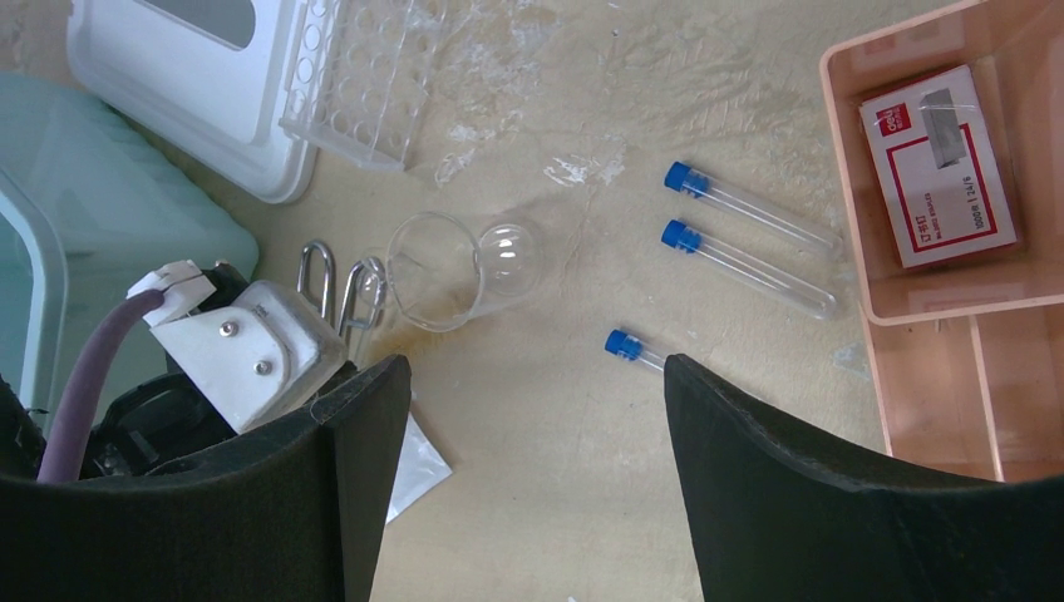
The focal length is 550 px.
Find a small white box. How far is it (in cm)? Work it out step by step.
Location: (925, 126)
Endpoints: (913, 84), (960, 254)
Span in pixels = sqrt((960 - 913)^2 + (254 - 84)^2) = 176 px
Real span ≈ 6.8 cm
Distance = focal length * real span / span in pixels = 550 * 6.8 / 176 = 21.2 cm
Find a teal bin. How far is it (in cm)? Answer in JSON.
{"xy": [108, 216], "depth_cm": 31.6}
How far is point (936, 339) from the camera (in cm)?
22.2
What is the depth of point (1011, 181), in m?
0.207
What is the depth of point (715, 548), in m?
0.107
